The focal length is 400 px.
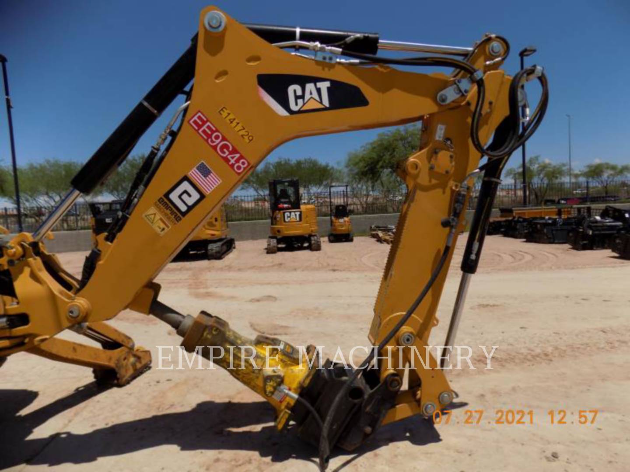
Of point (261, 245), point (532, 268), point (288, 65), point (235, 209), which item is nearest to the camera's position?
point (288, 65)

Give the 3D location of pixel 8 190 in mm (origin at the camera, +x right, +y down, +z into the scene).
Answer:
(-27821, -4144, 36531)

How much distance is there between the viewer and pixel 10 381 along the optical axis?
4.39 metres

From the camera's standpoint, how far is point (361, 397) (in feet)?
9.16

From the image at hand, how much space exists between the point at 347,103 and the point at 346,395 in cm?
198

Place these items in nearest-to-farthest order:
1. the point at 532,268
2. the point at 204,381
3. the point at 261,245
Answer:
the point at 204,381, the point at 532,268, the point at 261,245

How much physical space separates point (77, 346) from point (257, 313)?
332 cm

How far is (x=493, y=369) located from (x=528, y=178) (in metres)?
46.7

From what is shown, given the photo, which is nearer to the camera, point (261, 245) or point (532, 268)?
point (532, 268)

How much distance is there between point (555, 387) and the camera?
3.83 metres

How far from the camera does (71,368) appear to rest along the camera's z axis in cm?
466

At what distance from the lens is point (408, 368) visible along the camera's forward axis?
2.93m

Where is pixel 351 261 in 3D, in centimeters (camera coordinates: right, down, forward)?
(120, 84, 1320)

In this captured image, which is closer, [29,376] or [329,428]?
[329,428]

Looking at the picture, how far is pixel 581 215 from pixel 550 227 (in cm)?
280

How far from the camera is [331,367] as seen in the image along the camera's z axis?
9.84ft

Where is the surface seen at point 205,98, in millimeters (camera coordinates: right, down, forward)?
(-713, -896, 2633)

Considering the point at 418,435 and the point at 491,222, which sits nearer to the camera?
the point at 418,435

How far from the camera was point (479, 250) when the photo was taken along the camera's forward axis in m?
3.00

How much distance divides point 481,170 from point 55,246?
22.3 metres

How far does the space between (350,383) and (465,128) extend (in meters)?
1.94

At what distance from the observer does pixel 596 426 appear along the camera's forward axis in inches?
124

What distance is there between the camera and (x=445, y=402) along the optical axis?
2.90m
